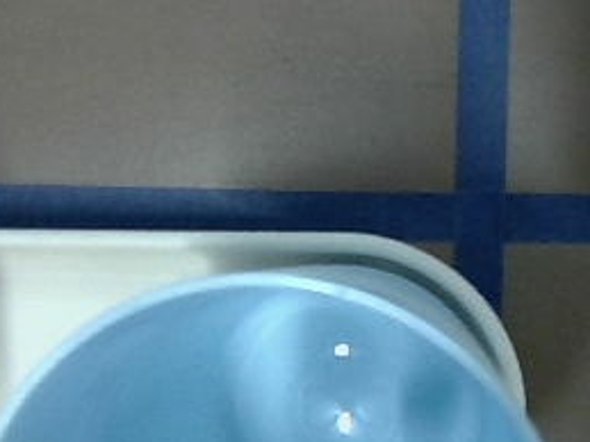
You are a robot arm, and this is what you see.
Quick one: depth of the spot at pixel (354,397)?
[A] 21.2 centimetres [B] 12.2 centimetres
[A]
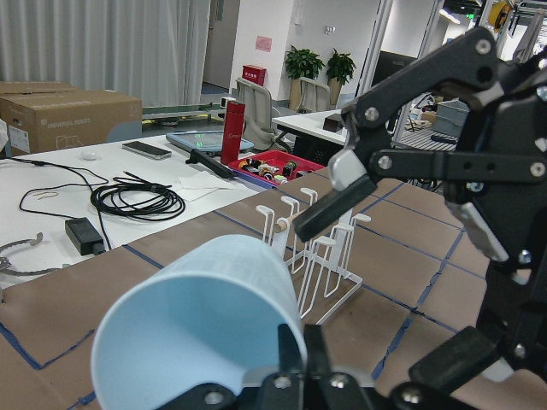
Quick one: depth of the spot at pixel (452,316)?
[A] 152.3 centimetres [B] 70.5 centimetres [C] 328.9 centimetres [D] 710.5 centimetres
[B]
